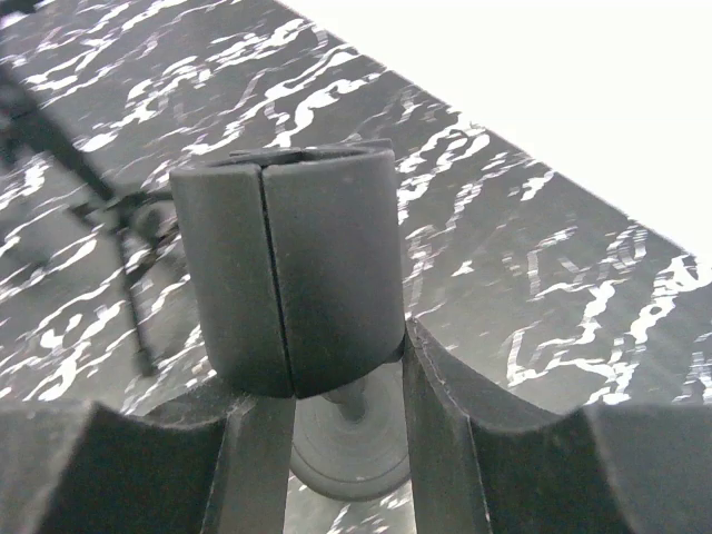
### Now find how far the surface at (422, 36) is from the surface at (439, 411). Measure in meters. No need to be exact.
0.43 m

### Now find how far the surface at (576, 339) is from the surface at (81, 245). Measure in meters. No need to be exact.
0.41 m

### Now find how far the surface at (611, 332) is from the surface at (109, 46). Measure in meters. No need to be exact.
0.58 m

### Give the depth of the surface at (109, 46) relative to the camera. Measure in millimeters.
493 mm

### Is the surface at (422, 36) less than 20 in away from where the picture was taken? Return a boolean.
true

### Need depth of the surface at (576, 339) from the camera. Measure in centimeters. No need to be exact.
32 cm

